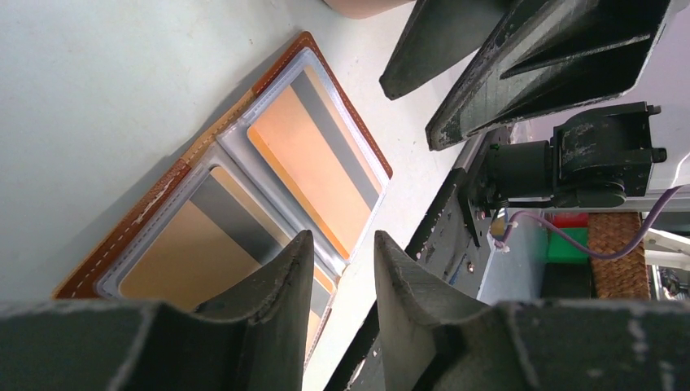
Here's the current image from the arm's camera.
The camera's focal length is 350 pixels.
real distance the point at 158,208 to the point at 469,192	29.2 centimetres
camera-to-point at 60,290 distance	9.1 centimetres
the point at 50,94 behind the point at 451,368 (depth)	4.9 centimetres
the point at 388,335 z distance from camera	9.3 centimetres
